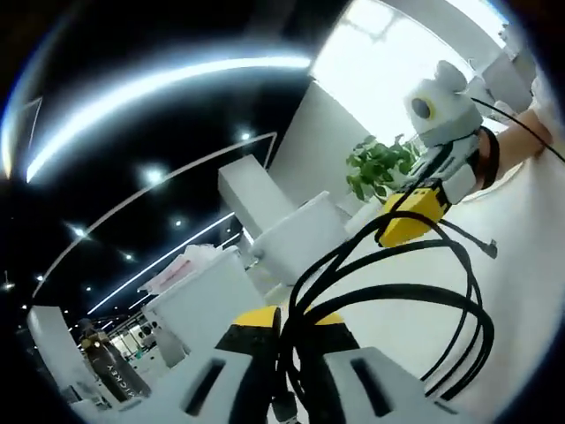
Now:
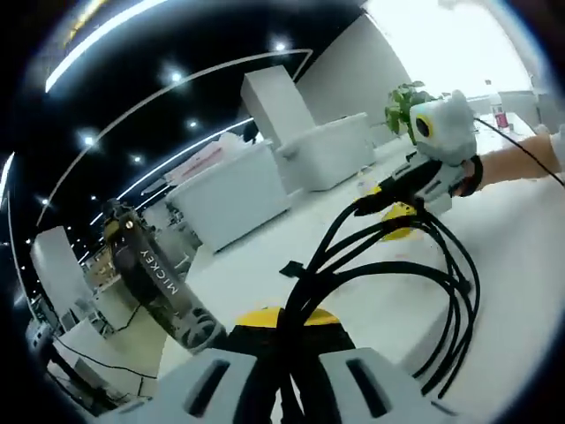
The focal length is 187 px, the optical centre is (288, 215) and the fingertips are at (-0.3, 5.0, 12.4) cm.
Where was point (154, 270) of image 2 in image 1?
[118, 381]
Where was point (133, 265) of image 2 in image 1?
[104, 373]
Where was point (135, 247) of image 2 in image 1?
[103, 361]
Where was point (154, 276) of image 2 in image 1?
[119, 385]
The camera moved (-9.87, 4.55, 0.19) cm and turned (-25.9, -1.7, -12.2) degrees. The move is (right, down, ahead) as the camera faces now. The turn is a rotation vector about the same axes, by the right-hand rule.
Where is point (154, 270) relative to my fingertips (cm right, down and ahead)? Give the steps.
Match in image 1: (118, 381)
Lens distortion: too large to triangulate
Depth by eye ≈ 14.4 cm
Right of the camera ≈ -13.4 cm
Down from the camera ≈ 5.5 cm
Offset = (right, down, depth) - fingertips = (-13.4, 5.5, 14.4) - (-0.3, 5.0, 12.4) = (-13.1, 0.5, 2.0) cm
Is that point where the fingertips would close? no
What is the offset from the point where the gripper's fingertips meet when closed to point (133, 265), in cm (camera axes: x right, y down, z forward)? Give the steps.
Match in image 1: (104, 373)
Lens distortion: too large to triangulate
Depth by eye ≈ 14.0 cm
Right of the camera ≈ -16.3 cm
Down from the camera ≈ 5.3 cm
Offset = (right, down, depth) - fingertips = (-16.3, 5.3, 14.0) - (-0.3, 5.0, 12.4) = (-16.0, 0.3, 1.6) cm
Is that point where the fingertips would close? no
